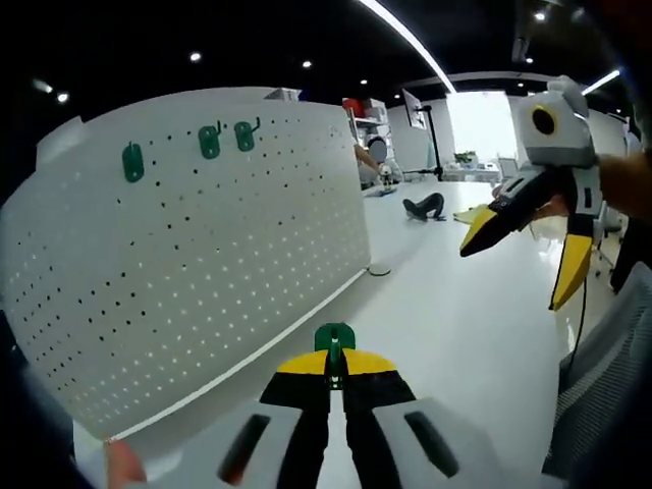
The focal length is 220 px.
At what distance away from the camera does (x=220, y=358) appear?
0.830 feet

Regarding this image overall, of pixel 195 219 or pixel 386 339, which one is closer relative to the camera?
pixel 195 219

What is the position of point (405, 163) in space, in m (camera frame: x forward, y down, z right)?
(4.699, -2.082, 1.798)

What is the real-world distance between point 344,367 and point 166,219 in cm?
23.5

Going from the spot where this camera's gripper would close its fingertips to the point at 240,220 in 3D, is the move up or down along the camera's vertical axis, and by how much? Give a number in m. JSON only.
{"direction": "up", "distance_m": 0.089}

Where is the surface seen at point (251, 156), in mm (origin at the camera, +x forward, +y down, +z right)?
(260, -127, -110)

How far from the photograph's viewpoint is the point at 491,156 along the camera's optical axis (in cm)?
369.0

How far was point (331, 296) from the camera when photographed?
42.2cm

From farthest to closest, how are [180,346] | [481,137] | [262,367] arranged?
[481,137] > [262,367] > [180,346]

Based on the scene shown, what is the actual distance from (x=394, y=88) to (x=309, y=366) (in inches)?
219.13

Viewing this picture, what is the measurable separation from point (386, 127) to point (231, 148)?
499.2 cm

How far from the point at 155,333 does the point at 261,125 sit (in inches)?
12.35

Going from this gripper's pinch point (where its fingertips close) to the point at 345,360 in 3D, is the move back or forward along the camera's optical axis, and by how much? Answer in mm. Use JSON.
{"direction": "back", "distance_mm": 36}

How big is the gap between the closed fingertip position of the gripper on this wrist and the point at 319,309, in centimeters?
28.0

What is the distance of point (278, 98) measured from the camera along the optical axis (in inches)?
89.16

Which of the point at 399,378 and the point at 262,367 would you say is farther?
the point at 262,367

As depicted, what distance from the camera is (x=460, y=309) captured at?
30.5cm

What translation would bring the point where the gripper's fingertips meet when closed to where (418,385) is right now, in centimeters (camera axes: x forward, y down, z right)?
(8.2, 11.3, 10.7)

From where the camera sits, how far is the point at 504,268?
363mm

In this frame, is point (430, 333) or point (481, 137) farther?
point (481, 137)

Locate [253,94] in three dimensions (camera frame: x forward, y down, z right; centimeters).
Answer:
(242.9, -230.8, -116.5)

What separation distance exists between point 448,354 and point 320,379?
24.5cm

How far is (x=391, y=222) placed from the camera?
0.809m

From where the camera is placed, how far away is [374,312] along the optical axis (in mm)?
359

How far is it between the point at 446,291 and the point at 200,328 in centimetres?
41.1

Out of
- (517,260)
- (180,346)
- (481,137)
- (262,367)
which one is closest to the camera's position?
(180,346)

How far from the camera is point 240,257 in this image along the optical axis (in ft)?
0.888
